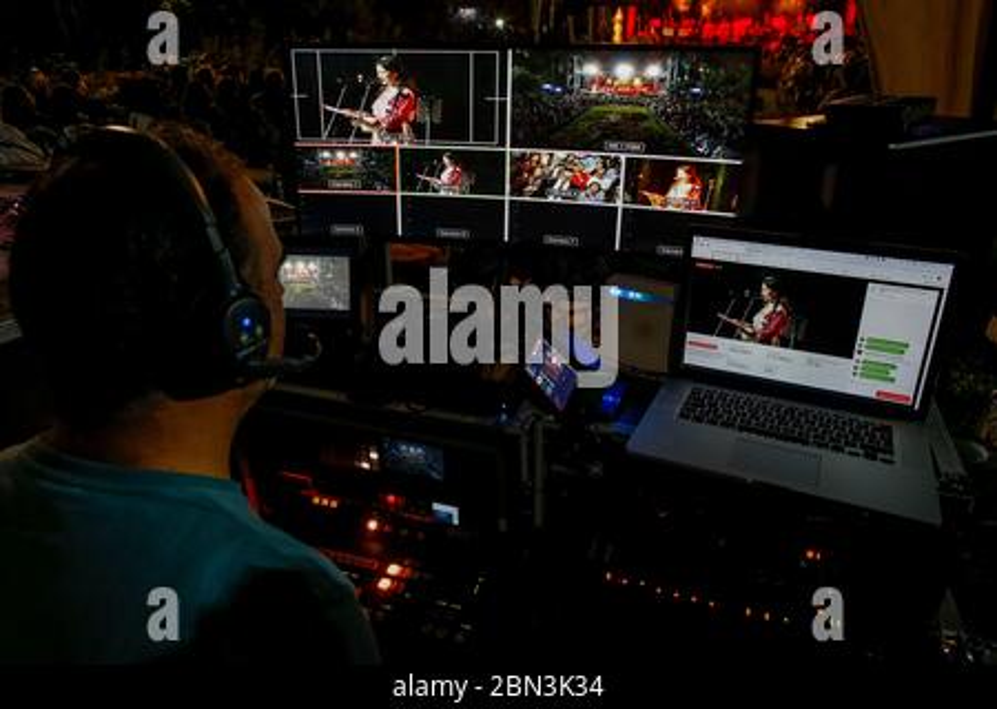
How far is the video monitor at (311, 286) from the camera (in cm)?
167.7
